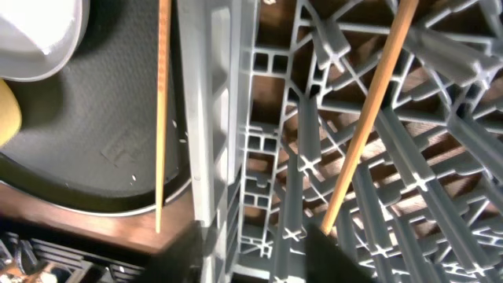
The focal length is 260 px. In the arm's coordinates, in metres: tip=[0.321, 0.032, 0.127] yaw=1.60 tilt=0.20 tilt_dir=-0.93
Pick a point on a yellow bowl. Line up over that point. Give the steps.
Yellow bowl: at (14, 124)
Spot straight below the gripper: (277, 100)
Error right in the image ≈ -0.261 m
Error up in the image ≈ -0.040 m
Image right, in the arm's axes = (cos(yaw), sin(yaw)) = (cos(1.60), sin(1.60)) = (-0.029, 1.000)
Image up, in the arm's axes = (-sin(yaw), cos(yaw)) = (-1.000, -0.029)
Move = error right × image right + error up × image up = -0.261 × (-0.029, 1.000) + (-0.040) × (-1.000, -0.029) = (0.048, -0.260) m
New position = tip + move = (0.321, 0.032) + (0.048, -0.260) = (0.369, -0.228) m
Distance to move = √(0.048² + (-0.260)²) = 0.264 m
Lined up to begin with (within 0.02 m)? 0.264 ≥ 0.02, so no
